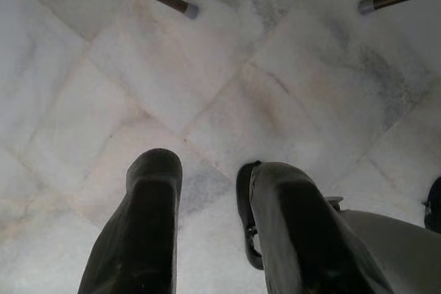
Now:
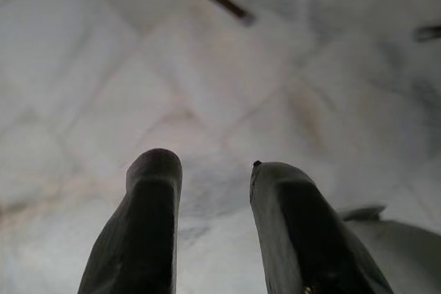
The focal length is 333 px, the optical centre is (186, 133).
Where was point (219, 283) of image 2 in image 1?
[197, 278]
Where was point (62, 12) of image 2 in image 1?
[3, 27]
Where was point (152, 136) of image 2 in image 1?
[112, 142]
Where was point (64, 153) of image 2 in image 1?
[26, 171]
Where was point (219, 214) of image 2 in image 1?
[188, 211]
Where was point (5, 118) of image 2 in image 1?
out of view
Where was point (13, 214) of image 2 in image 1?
out of view
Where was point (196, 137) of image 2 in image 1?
[155, 137]
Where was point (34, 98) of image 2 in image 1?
out of view
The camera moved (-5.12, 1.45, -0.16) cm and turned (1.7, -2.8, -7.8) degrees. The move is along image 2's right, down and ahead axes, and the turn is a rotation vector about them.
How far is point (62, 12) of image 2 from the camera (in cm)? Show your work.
Match in image 1: (3, 27)
Lens distortion: small
With the camera's turn undone = (3, 27) rotated by (-1.7, 2.8, 7.8) degrees = (40, 18)
Disparity in x = 40 − 62 = -22 px
Pixels from centre = 40 − 186 = -146 px
Depth = (focal length × move right − pixels from centre × move ahead) ÷ disparity = (333 × (-5.12) − (-146) × (-0.16)) ÷ (-22) = (-1704.96 − 23.36) ÷ (-22) = -1728.32 ÷ (-22) = 78.6 cm
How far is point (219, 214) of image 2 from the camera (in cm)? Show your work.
Match in image 1: (188, 211)
Lens distortion: small
With the camera's turn undone = (188, 211) rotated by (-1.7, 2.8, 7.8) degrees = (193, 222)
Disparity in x = 193 − 219 = -26 px
Pixels from centre = 193 − 186 = 7 px
Depth = (focal length × move right − pixels from centre × move ahead) ÷ disparity = (333 × (-5.12) − 7 × (-0.16)) ÷ (-26) = (-1704.96 − (-1.12)) ÷ (-26) = -1703.84 ÷ (-26) = 65.5 cm
